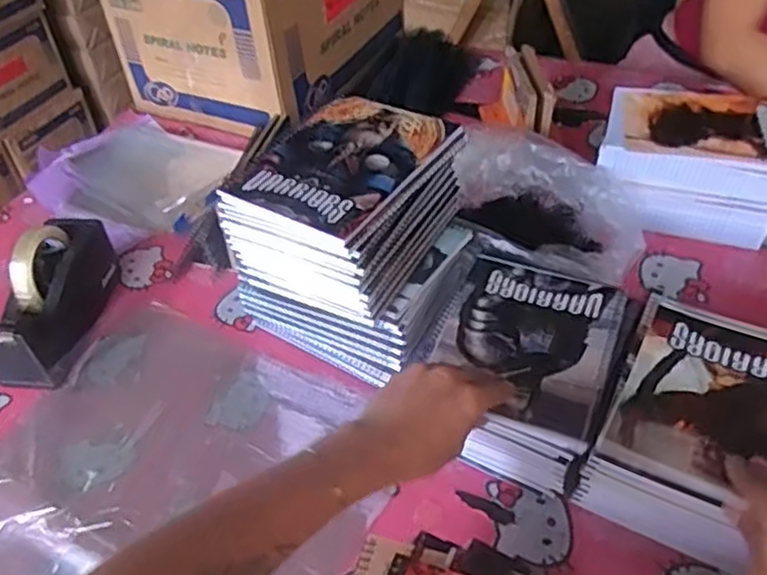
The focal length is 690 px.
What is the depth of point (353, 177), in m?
0.657
